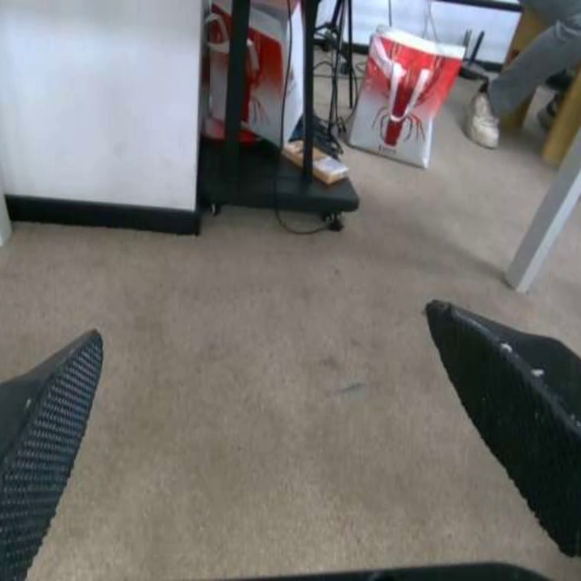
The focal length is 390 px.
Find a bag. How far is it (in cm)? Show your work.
Location: (411, 75)
Edge pixels: (362, 84), (441, 106)
Size in the image = sqrt((441 - 362)**2 + (106 - 84)**2) = 82 px
Physical size ~ 26.0 cm
Distance from the camera = focal length * physical size / size in the image = 390 * 26.0 / 82 = 123.7 cm
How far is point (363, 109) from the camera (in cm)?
139.0
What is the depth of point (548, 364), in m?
0.081
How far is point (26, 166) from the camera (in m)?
0.843
